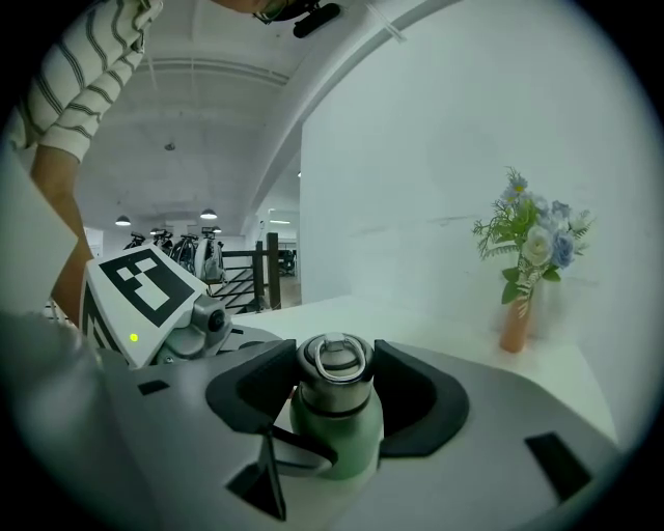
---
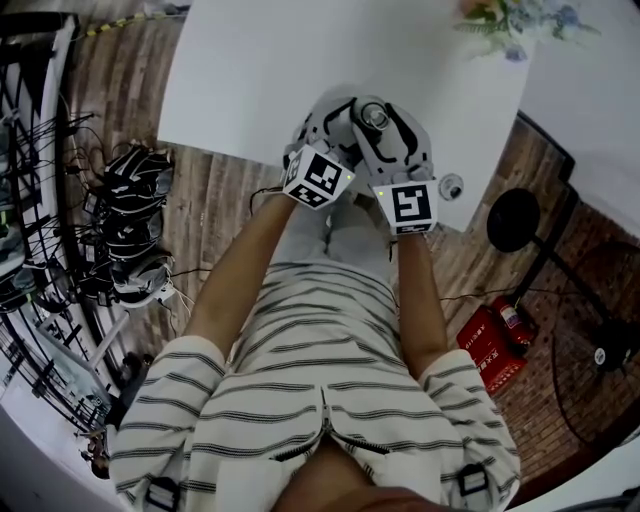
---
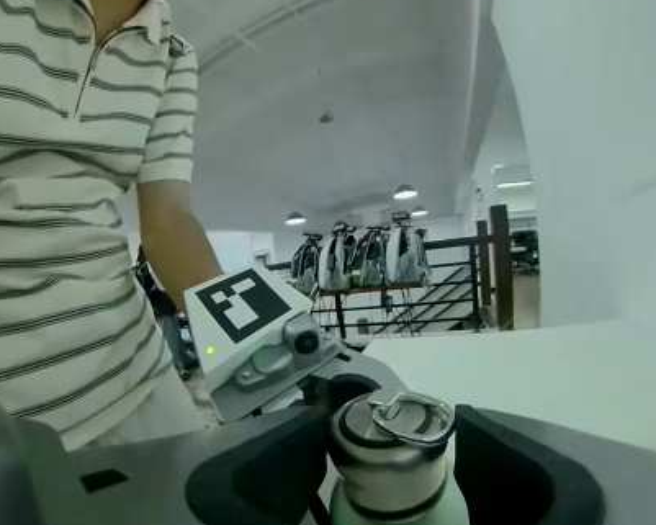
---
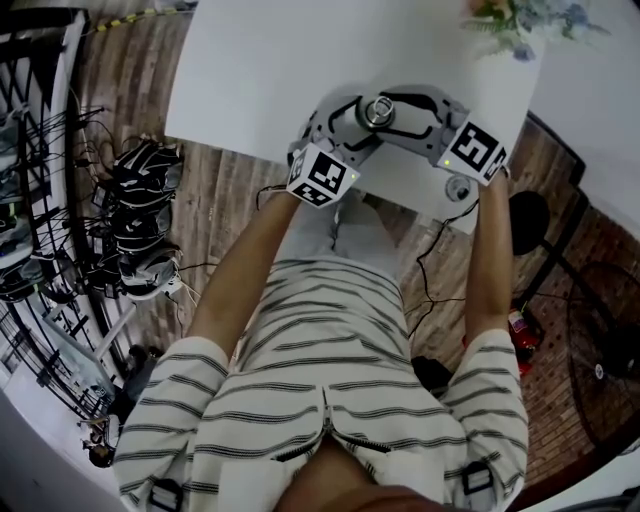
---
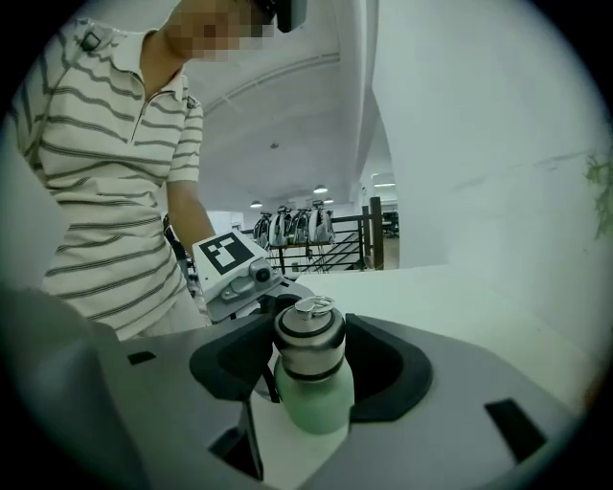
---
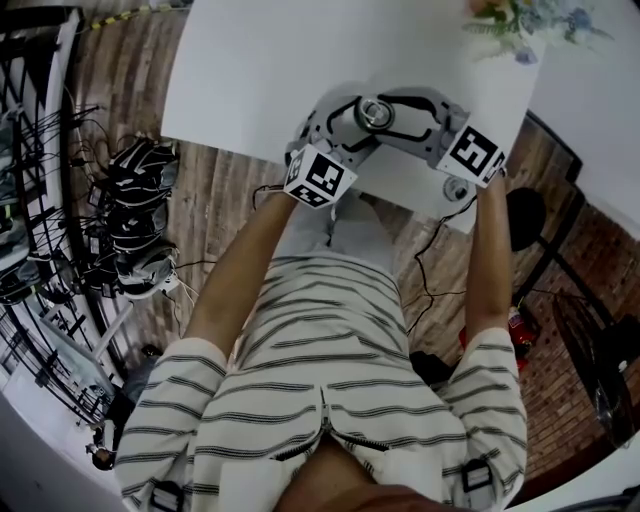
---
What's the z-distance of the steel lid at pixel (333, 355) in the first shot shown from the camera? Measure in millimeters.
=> Maybe 98 mm.
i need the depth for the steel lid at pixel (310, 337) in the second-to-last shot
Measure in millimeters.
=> It's roughly 88 mm from the lens.
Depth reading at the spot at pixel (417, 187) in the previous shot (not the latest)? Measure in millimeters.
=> The camera is 640 mm from the spot at pixel (417, 187) in the previous shot (not the latest).
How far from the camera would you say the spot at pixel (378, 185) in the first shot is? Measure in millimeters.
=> 567 mm, roughly.
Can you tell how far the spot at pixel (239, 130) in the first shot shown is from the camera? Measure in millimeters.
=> 2296 mm from the camera.
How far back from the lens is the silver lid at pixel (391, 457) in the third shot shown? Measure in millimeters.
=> 68 mm or so.
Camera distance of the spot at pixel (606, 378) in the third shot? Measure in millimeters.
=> Close to 174 mm.
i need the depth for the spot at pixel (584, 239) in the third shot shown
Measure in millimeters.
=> Its depth is about 463 mm.
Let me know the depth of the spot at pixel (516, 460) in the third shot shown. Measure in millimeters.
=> Its depth is about 42 mm.
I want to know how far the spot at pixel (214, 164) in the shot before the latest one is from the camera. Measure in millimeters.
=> 3302 mm.
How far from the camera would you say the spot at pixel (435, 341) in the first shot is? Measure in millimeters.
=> I'd estimate 289 mm.
